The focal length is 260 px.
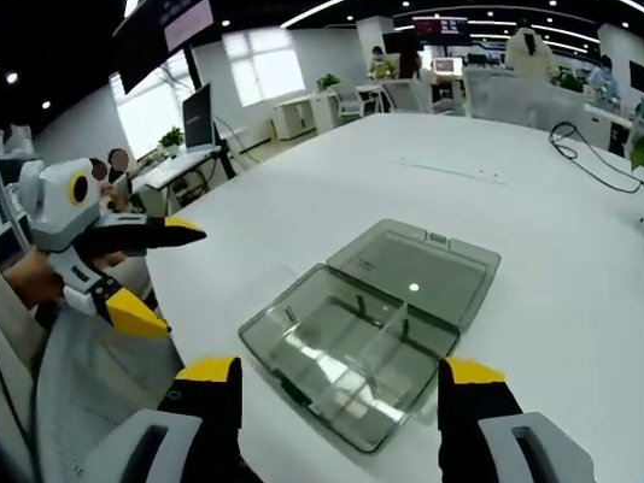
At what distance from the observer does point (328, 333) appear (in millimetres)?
251

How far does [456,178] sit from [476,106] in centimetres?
146.2

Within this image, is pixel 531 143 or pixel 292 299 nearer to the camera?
pixel 292 299

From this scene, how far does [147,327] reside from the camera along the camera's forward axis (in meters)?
0.130

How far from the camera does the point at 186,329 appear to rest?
30.4 cm

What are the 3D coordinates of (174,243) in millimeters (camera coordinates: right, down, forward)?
(-157, 2, 238)

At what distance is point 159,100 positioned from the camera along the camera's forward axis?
3333 millimetres

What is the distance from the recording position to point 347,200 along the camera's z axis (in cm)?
47.0

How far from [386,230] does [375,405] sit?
0.214m

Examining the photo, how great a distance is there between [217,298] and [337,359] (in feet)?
0.670

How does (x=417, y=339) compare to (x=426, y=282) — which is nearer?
(x=417, y=339)

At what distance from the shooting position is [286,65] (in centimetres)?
445.6

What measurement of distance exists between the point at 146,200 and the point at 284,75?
12.786 feet

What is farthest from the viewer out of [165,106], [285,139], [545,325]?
[285,139]

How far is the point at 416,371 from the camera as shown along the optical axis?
0.625ft

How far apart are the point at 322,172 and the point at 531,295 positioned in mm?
531

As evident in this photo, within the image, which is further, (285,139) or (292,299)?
(285,139)

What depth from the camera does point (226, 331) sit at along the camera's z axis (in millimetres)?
285

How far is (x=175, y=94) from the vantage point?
3.468m

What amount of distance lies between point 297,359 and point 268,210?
35.4 cm

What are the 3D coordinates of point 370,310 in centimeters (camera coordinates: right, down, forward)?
(4.9, 6.9, 24.7)

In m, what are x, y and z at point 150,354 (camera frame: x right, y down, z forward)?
(-0.221, 0.140, 0.245)

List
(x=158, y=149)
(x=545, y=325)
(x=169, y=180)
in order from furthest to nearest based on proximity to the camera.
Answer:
(x=158, y=149), (x=169, y=180), (x=545, y=325)
